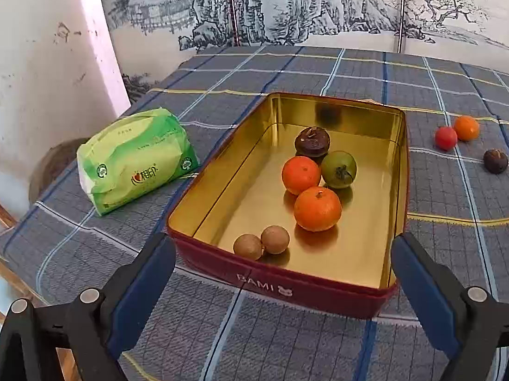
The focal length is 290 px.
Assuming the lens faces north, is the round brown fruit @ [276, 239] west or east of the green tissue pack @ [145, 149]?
East
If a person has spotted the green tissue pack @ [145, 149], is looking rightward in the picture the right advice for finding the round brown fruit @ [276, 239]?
Yes
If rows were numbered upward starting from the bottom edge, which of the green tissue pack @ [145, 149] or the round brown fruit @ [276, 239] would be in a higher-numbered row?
The green tissue pack
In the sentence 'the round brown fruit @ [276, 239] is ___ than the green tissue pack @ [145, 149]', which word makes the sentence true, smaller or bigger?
Smaller
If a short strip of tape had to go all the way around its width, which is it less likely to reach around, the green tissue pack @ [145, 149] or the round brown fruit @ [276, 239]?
The green tissue pack
